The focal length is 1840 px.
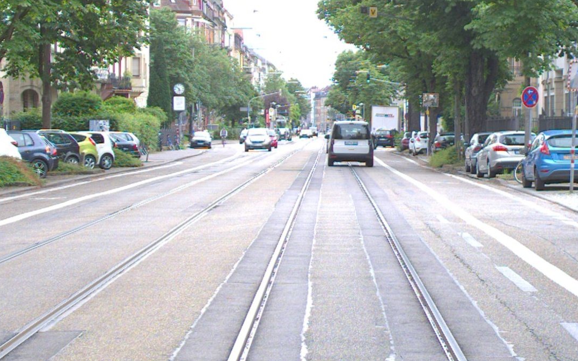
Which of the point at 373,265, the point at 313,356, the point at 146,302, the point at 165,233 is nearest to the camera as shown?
the point at 313,356

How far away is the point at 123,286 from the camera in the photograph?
17743 mm

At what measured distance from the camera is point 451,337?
1365 cm

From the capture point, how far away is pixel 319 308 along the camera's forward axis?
15536 mm

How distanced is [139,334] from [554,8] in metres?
39.6

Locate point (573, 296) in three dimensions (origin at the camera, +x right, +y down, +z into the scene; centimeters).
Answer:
(261, 106, 1677)

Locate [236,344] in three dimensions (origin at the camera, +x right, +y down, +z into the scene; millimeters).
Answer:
(-364, 1143, 12914)

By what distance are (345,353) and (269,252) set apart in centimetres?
976

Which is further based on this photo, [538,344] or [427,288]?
[427,288]

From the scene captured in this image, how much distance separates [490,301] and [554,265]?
4.35 m

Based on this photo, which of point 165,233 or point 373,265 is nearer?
point 373,265

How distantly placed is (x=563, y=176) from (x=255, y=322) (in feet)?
99.7

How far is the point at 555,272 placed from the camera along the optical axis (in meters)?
19.5

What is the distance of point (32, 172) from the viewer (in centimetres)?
4769

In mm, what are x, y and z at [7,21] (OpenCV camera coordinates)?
(-8982, -5023, 58801)

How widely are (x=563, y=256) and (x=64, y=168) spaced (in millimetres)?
33028

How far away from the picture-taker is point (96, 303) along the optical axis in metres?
15.9

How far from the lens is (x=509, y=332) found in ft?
45.3

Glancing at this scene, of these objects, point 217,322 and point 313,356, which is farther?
point 217,322

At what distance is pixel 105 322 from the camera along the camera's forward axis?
570 inches

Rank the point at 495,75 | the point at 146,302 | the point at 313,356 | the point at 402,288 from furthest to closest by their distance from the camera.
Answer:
the point at 495,75, the point at 402,288, the point at 146,302, the point at 313,356

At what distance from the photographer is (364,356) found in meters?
12.3

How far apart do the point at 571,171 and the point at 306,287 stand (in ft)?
89.2
